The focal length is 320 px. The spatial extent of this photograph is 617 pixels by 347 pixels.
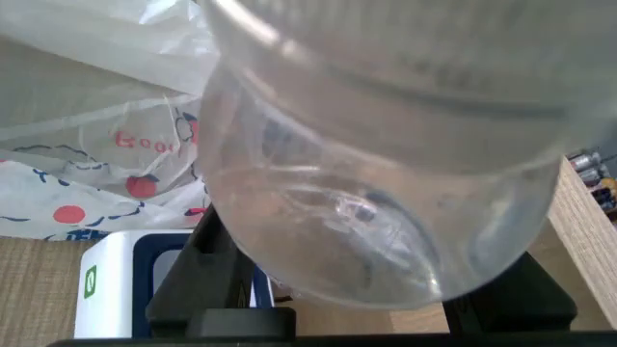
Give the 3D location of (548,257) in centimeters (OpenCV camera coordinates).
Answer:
(13.9, 5.0, 18.1)

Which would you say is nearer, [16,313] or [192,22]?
[16,313]

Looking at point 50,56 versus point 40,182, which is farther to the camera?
point 50,56

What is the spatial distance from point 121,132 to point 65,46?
87mm

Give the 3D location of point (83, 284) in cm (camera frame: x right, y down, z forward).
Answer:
(-14.7, 7.3, 20.2)

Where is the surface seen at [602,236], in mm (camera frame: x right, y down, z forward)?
(139, 30, 147)

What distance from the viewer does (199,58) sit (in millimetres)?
318

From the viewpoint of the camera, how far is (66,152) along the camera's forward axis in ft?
0.768

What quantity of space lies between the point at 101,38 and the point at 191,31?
79 millimetres

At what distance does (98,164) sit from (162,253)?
0.326ft

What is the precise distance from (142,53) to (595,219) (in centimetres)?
36.6

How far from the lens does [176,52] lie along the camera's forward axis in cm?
31.4

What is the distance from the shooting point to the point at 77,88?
0.263 metres

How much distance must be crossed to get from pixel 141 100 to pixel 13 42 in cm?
9.5

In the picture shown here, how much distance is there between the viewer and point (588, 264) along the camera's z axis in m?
0.154

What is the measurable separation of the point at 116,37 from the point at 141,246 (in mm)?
208

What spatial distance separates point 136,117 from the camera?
0.287 metres

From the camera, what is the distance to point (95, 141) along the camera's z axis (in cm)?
25.2

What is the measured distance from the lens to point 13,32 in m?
0.243

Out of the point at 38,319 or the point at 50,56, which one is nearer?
the point at 38,319

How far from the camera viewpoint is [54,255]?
208mm
